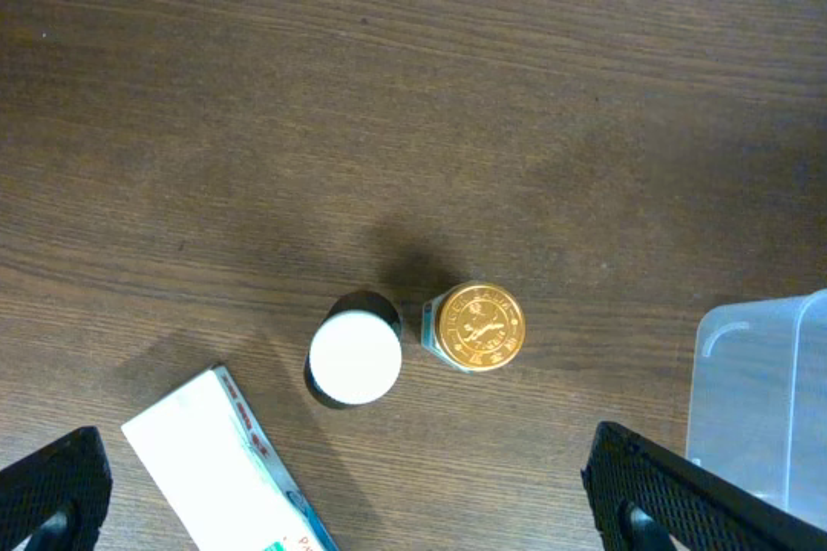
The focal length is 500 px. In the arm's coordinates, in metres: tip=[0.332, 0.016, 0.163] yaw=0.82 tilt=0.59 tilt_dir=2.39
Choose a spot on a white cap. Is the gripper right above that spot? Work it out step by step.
White cap: at (356, 346)
Spot straight below the gripper: (349, 407)
Offset right in the image ≈ 0.002 m
Offset up in the image ≈ 0.020 m
Image right, in the arm's axes = (cos(yaw), sin(yaw)) = (cos(0.82), sin(0.82)) = (0.682, 0.731)
Image up, in the arm's axes = (-sin(yaw), cos(yaw)) = (-0.731, 0.682)
Move = offset right × image right + offset up × image up = 0.002 × (0.682, 0.731) + 0.020 × (-0.731, 0.682) = (-0.013, 0.015) m
New position = tip + move = (0.332, 0.016) + (-0.013, 0.015) = (0.319, 0.031) m
Length of the move = √((-0.013)² + 0.015²) = 0.01985 m
Lined up (within 0.02 m)? 0.01985 < 0.02, so yes
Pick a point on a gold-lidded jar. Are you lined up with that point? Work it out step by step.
Gold-lidded jar: at (475, 328)
Spot straight below the gripper: (349, 407)
Offset right in the image ≈ 0.055 m
Offset up in the image ≈ 0.028 m
Image right, in the arm's axes = (cos(yaw), sin(yaw)) = (cos(0.82), sin(0.82)) = (0.682, 0.731)
Image up, in the arm's axes = (-sin(yaw), cos(yaw)) = (-0.731, 0.682)
Move = offset right × image right + offset up × image up = 0.055 × (0.682, 0.731) + 0.028 × (-0.731, 0.682) = (0.017, 0.059) m
New position = tip + move = (0.332, 0.016) + (0.017, 0.059) = (0.349, 0.075) m
Length of the move = √(0.017² + 0.059²) = 0.061 m
Lined up (within 0.02 m)? 0.061 ≥ 0.02, so no
